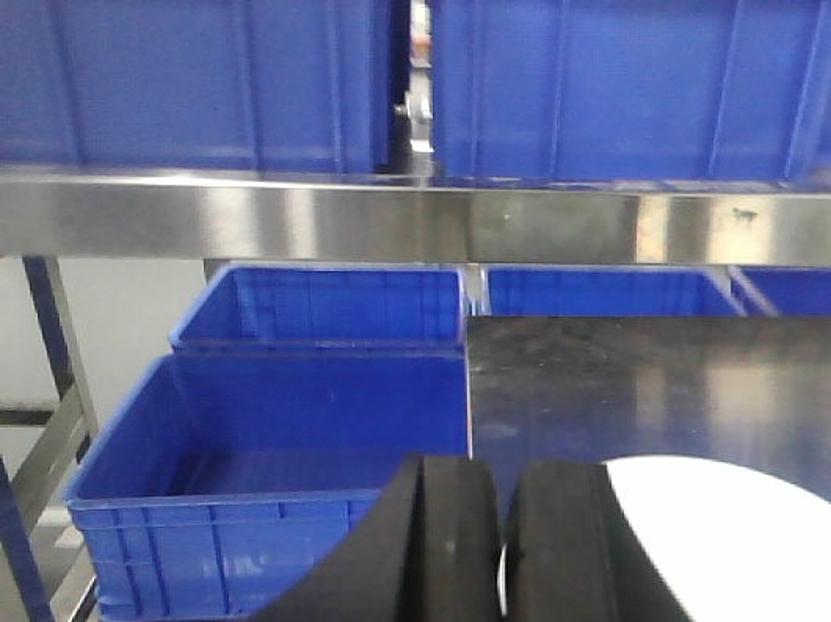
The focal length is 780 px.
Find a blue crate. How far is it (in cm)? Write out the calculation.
Position in the image: (587, 90)
Endpoints: (433, 90), (827, 90)
Apparent size = 827 - 433 = 394 px
Actual size ≈ 31.2 cm
Depth = focal length * actual size / apparent size = 780 * 31.2 / 394 = 61.8 cm
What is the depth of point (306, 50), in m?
0.562
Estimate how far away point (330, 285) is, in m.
1.322
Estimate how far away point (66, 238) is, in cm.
57.7
